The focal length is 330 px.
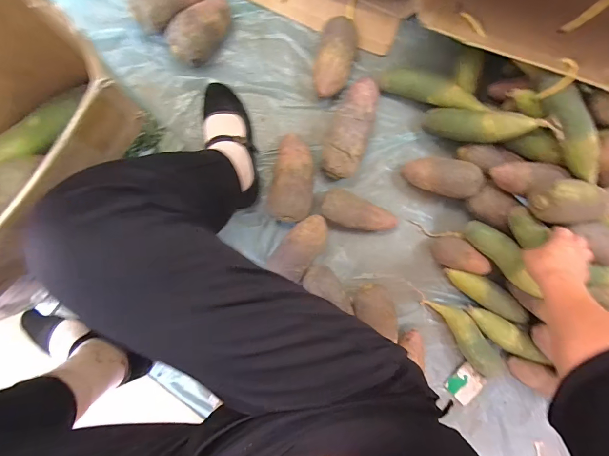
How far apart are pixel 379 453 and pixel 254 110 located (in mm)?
592

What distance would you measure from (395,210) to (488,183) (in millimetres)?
180

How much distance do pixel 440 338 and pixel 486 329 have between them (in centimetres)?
9.4

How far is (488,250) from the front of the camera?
62.5 cm

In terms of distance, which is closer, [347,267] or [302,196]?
[302,196]

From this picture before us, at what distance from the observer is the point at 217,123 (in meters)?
0.587

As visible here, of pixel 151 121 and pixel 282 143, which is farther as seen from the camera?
pixel 282 143

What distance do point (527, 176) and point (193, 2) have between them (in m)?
0.680

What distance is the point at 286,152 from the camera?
61.8cm

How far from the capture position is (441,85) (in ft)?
2.096

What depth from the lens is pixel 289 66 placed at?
2.190 feet

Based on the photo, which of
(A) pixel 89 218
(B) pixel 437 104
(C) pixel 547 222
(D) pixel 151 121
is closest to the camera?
(A) pixel 89 218

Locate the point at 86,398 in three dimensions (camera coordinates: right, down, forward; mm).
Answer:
(-323, 253, 485)

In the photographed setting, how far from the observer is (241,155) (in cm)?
56.3

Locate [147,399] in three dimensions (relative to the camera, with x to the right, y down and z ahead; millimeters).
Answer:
(-274, 301, 572)

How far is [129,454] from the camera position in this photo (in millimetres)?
345

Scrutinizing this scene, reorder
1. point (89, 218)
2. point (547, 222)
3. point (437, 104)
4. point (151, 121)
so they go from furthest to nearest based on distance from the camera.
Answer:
point (437, 104) → point (547, 222) → point (151, 121) → point (89, 218)

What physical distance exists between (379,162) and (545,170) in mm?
296

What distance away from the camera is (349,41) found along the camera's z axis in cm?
61.7

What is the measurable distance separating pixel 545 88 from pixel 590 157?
0.142m

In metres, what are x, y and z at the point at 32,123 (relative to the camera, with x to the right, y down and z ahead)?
(-0.342, -0.133, 0.413)

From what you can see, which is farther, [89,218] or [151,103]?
[151,103]

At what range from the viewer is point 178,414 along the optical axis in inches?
23.57
